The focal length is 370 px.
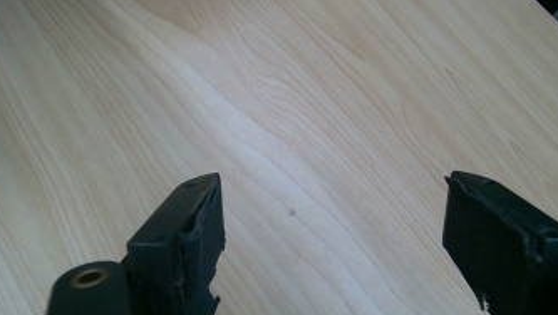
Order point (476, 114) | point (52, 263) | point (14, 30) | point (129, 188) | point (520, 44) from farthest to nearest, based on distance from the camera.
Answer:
point (520, 44), point (476, 114), point (14, 30), point (129, 188), point (52, 263)

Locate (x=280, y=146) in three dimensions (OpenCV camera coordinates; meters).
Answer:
(0.001, -0.007, 0.225)

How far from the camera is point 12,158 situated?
0.19m

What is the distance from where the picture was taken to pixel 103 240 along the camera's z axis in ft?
0.59

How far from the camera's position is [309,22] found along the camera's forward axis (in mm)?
280

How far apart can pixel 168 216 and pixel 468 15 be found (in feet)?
1.17

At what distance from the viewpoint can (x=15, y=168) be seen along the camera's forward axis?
0.620ft

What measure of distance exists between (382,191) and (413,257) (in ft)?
0.14

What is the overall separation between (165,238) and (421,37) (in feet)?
0.98

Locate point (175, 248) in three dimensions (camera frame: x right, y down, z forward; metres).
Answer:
(-0.019, 0.017, 0.068)

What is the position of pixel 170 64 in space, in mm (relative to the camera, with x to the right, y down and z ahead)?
(-68, -58, 236)

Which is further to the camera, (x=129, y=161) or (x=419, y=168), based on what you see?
(x=419, y=168)

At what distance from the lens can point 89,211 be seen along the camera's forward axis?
186 millimetres

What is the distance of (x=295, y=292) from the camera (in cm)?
18.7

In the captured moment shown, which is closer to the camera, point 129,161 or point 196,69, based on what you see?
point 129,161

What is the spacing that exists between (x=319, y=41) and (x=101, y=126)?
0.524 feet

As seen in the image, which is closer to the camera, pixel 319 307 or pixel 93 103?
pixel 319 307

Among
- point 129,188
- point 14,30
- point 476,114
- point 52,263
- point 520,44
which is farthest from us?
point 520,44

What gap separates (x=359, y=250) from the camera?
0.671 feet

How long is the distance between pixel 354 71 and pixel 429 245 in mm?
133

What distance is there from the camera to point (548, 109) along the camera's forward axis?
0.30m

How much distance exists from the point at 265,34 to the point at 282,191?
0.397ft

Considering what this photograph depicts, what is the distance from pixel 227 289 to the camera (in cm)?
18.1
